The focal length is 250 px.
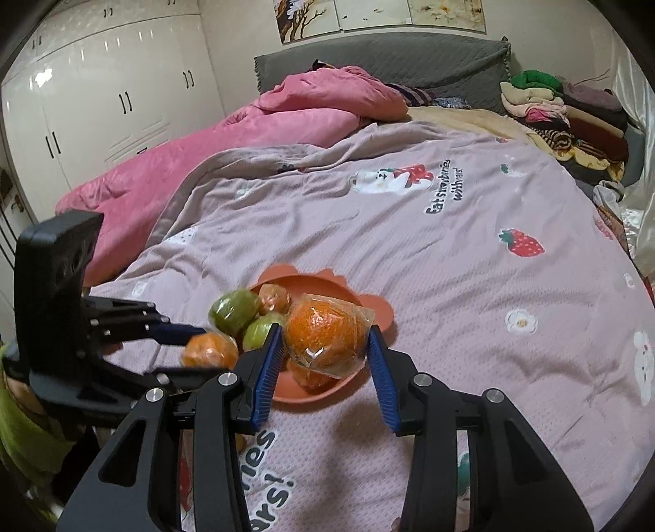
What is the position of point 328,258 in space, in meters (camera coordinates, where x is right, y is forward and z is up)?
(0.005, 0.299, 0.013)

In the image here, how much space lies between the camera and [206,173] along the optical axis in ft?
1.411

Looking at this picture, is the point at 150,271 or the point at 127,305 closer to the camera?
the point at 127,305

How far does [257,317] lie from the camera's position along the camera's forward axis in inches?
9.18

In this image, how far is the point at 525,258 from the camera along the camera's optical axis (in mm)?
236

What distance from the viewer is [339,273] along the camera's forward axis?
0.280m

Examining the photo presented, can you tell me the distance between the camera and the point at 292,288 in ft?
0.894

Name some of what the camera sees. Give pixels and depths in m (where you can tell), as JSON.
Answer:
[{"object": "plate", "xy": [295, 395]}, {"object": "pink duvet", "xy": [254, 135], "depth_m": 0.511}]

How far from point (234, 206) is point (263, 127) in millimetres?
248

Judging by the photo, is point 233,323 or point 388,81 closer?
point 233,323

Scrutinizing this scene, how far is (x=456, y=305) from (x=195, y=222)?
0.443m

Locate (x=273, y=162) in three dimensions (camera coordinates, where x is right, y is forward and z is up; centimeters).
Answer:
(-10.5, 47.3, 21.9)

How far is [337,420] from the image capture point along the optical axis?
0.165 meters

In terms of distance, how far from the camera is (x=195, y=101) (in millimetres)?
1961

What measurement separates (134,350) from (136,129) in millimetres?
2409

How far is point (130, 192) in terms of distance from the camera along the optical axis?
0.401m

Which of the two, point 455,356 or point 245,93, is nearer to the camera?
point 455,356

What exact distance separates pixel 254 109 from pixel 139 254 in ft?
2.709
